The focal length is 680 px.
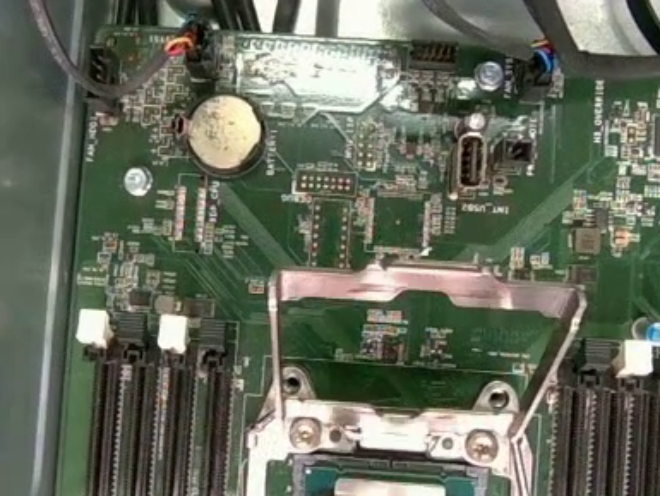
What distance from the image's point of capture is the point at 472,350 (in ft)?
0.599

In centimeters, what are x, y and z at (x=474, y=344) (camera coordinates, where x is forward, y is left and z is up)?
(18.3, -3.9, -2.6)

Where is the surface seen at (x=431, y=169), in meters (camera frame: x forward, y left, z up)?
(0.187, -0.028, 0.021)

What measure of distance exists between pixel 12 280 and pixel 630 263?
0.158m

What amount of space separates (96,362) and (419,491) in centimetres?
9.0

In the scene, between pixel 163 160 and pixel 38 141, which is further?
pixel 163 160

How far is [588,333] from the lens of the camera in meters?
0.183

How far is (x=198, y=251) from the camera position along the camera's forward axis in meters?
0.186

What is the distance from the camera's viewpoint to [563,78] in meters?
0.189

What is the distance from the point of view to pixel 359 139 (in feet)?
0.617

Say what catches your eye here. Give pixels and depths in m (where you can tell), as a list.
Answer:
- coin battery [228, 133]: 0.182 m
- cpu cover [431, 287]

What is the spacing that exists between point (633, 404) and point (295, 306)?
0.092 metres

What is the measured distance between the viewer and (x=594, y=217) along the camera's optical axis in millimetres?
185

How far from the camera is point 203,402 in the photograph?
18.0cm

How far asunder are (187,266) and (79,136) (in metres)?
0.047

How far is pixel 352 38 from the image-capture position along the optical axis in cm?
19.0
